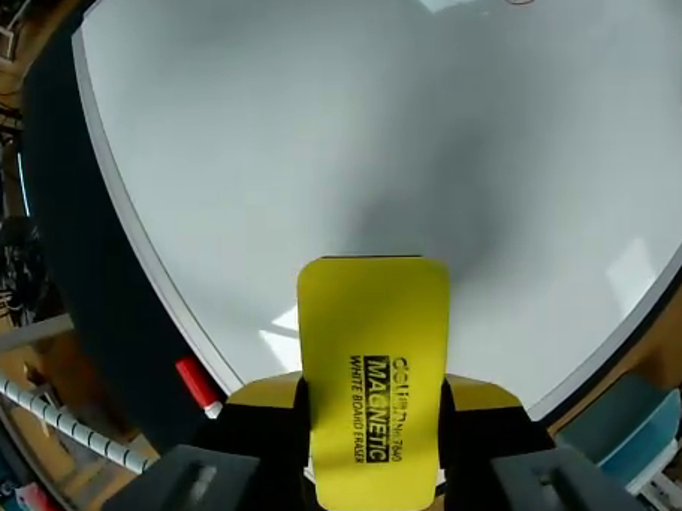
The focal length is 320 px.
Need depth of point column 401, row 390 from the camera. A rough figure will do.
0.09 m
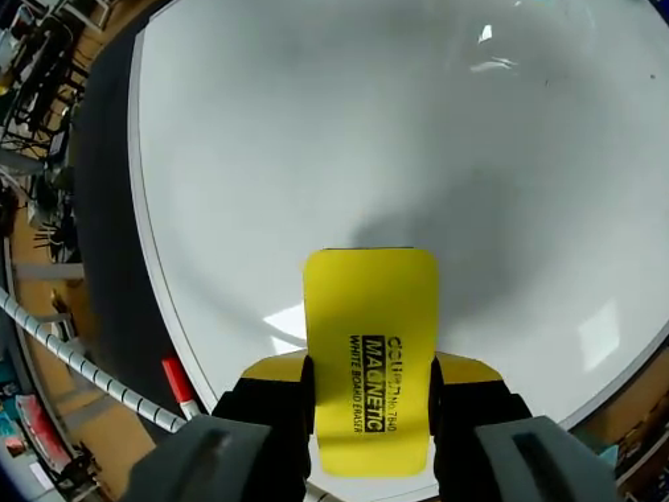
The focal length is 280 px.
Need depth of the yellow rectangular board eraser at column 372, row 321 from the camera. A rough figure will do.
0.09 m
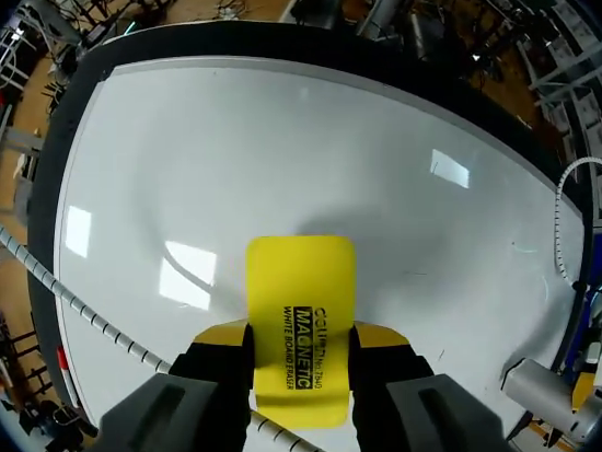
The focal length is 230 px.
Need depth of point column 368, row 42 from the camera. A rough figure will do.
0.18 m
